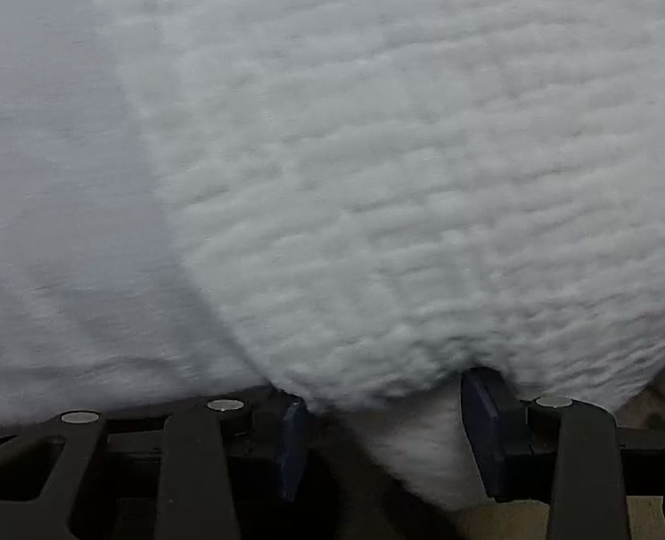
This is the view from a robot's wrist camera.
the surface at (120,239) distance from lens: 12.6 cm
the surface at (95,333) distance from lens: 13.2 cm
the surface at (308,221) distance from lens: 12.8 cm
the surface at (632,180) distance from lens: 13.0 cm
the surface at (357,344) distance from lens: 13.2 cm
